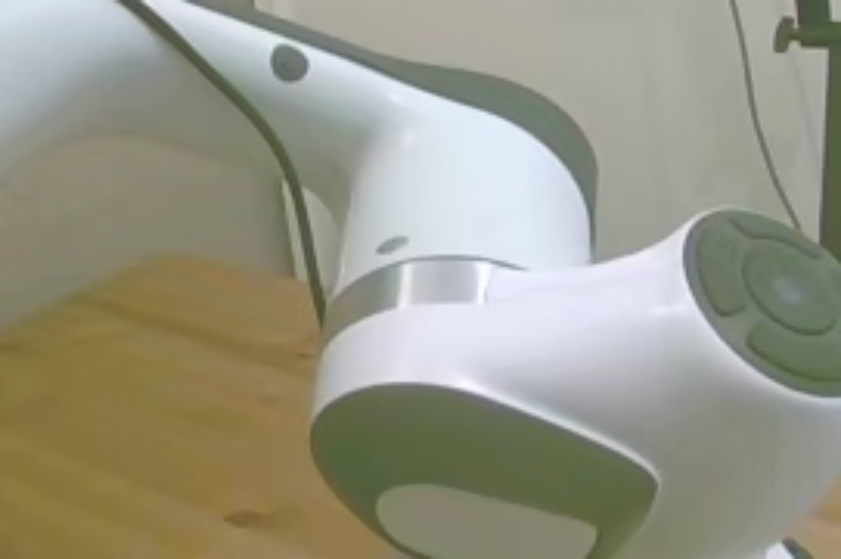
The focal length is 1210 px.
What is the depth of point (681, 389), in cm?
36.0
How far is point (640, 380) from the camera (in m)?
0.363
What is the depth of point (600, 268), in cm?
38.0
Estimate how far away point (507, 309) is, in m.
0.378
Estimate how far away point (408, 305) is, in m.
0.387
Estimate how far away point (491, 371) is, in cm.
36.7
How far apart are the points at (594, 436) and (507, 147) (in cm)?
11.2
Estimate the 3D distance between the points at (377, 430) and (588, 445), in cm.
6.4
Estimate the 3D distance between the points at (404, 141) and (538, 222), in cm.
5.9
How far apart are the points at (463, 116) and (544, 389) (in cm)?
11.6
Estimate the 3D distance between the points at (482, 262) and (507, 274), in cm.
1.0
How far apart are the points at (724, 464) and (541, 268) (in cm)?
8.0
